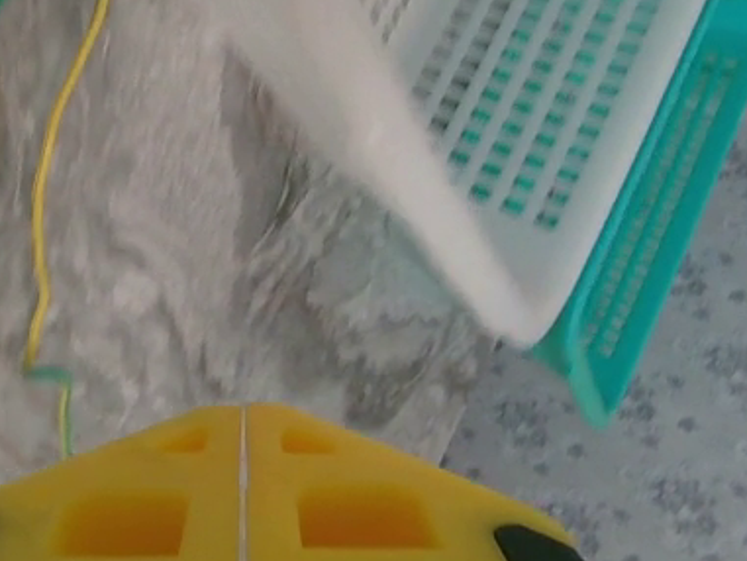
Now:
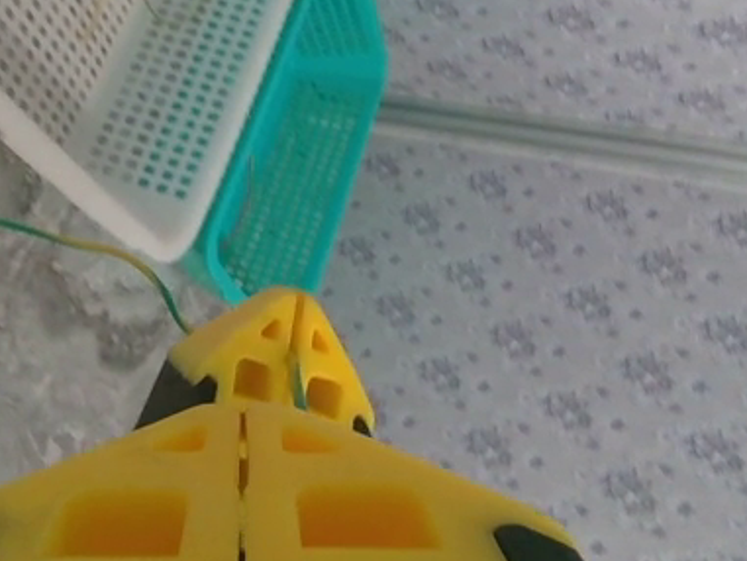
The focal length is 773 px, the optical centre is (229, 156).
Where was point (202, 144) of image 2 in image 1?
[590, 135]
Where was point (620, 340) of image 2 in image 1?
out of view
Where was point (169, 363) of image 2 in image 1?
moved
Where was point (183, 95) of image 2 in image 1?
[553, 48]
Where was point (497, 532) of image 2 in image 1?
on the gripper
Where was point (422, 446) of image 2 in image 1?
out of view
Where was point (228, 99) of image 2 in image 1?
[637, 61]
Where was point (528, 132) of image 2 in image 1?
out of view
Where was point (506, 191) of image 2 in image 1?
out of view
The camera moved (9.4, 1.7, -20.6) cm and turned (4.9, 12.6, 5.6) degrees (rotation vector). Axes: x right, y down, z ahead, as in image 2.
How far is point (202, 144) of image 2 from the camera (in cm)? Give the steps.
In image 1: (590, 135)
Lens distortion: small
Without the rotation = (590, 135) rotated by (-4.9, -12.6, -5.6) degrees = (399, 176)
Parallax in x = 399 - 202 = 197 px
Pixels from centre = 399 - 229 = 170 px
Depth = (focal length × move right - pixels from centre × move ahead) / parallax = (773 × 9.4 - 170 × (-20.6)) / 197 = (7266.2 - (-3502)) / 197 = 10768.2 / 197 = 54.7 cm
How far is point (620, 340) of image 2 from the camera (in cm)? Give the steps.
In image 1: out of view, so can't triangulate
Depth by eye ≈ 79.0 cm
